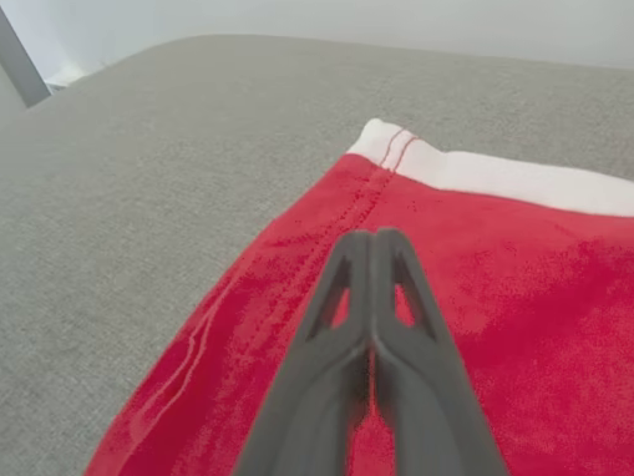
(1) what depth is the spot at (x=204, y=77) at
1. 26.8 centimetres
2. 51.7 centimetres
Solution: 2. 51.7 centimetres
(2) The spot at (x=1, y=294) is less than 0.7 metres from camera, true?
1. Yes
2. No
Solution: 1. Yes
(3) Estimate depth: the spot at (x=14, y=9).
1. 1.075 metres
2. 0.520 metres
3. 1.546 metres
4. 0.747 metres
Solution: 1. 1.075 metres
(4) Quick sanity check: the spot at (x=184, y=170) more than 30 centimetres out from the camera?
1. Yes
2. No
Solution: 1. Yes
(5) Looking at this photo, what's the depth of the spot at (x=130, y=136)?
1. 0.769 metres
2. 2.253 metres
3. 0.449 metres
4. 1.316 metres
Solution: 3. 0.449 metres
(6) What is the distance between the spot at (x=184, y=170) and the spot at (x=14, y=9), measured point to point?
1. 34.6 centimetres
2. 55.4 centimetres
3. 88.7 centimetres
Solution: 3. 88.7 centimetres
